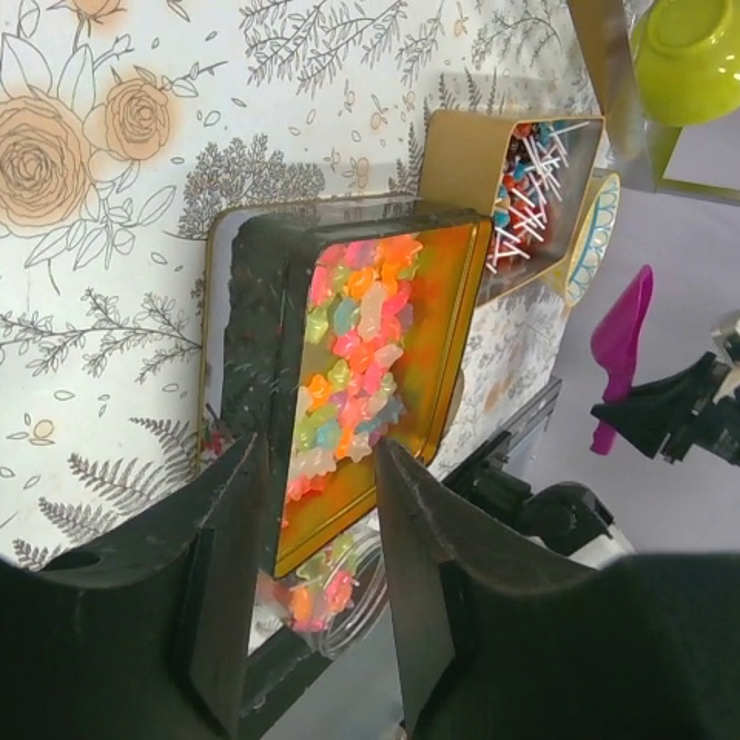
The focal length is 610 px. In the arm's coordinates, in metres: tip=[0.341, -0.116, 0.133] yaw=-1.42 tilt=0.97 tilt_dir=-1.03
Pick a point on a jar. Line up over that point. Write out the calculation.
Jar: at (332, 600)
Where the gripper would land: (55, 321)
Offset right in the image ≈ 0.107 m
Offset up in the image ≈ -0.228 m
Image right, in the arm's axes = (cos(yaw), sin(yaw)) = (cos(-1.42), sin(-1.42)) = (0.150, -0.989)
Image up, in the arm's axes = (-sin(yaw), cos(yaw)) = (0.989, 0.150)
Move = offset right · image right + offset up · image up = 0.107 · (0.150, -0.989) + (-0.228) · (0.989, 0.150) = (-0.209, -0.140) m
Goal = tip + move = (0.341, -0.116) + (-0.209, -0.140) = (0.132, -0.256) m
Length of the move = √((-0.209)² + (-0.140)²) = 0.252 m
Already lined up (within 0.02 m)? 0.252 ≥ 0.02, so no
